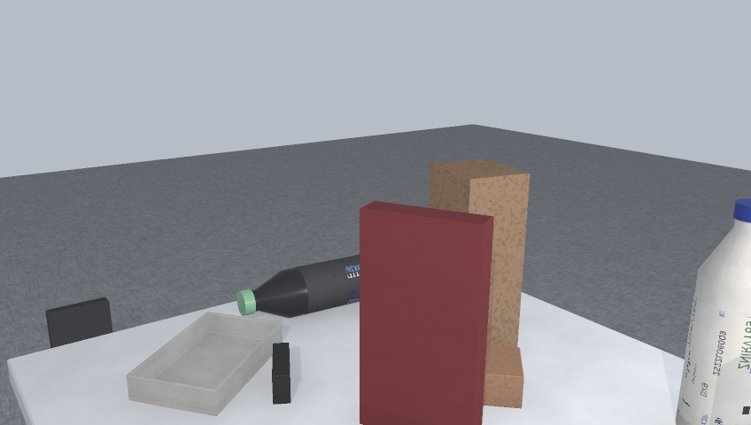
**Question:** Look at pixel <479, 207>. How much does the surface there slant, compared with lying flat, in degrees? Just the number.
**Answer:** 90

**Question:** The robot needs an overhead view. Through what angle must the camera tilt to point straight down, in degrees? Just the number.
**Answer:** 74

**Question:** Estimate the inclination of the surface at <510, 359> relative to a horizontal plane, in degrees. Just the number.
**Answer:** 0

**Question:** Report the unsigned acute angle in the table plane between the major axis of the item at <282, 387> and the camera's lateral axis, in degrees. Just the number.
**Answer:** 82

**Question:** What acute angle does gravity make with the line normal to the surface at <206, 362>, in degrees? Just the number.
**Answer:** 0

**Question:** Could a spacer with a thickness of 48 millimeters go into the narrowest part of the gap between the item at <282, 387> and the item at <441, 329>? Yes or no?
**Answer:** Yes.

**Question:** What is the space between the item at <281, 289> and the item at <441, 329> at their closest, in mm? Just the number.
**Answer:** 201

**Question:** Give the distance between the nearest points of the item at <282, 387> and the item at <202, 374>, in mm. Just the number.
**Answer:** 14

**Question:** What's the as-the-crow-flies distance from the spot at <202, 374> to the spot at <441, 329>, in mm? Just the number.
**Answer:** 282

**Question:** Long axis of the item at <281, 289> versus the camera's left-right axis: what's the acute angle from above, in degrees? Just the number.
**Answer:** 31

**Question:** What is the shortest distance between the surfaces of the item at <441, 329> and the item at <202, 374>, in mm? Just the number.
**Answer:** 131

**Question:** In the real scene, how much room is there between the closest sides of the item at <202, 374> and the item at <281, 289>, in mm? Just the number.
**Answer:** 17

